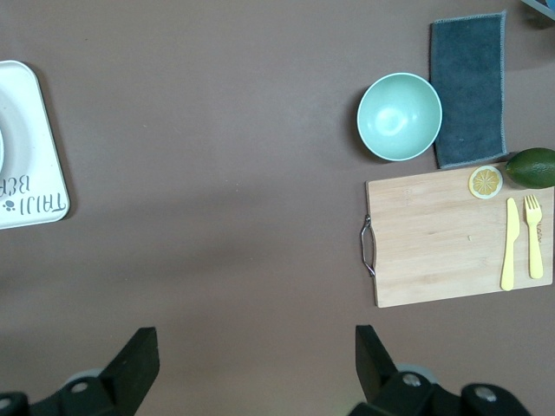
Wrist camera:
The z-distance from the camera to the surface at 347,302 is 0.627 m.
The estimated depth of the surface at 356,74 from the camera is 0.555 m.
The real-world distance between the surface at 382,13 and the surface at 356,74 is approximately 0.103 m.
The surface at 382,13 is at a depth of 0.539 m.
The camera is separated from the surface at 397,64 by 0.554 m.
